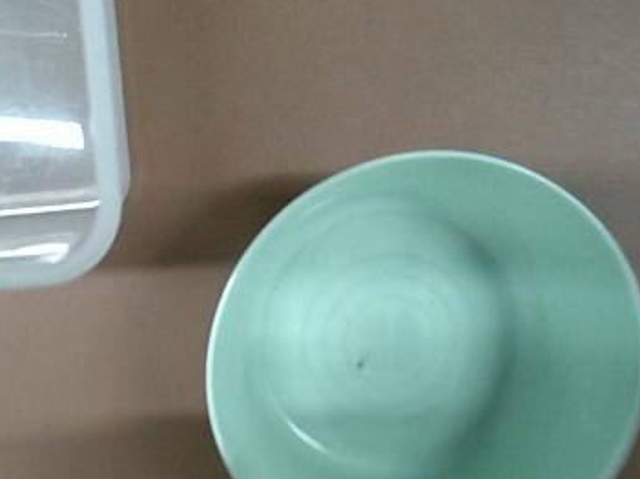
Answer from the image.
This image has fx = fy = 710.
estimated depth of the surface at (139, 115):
221 millimetres.
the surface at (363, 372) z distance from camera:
237 millimetres.
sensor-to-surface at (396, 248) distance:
235 millimetres.
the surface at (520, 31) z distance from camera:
238 millimetres.
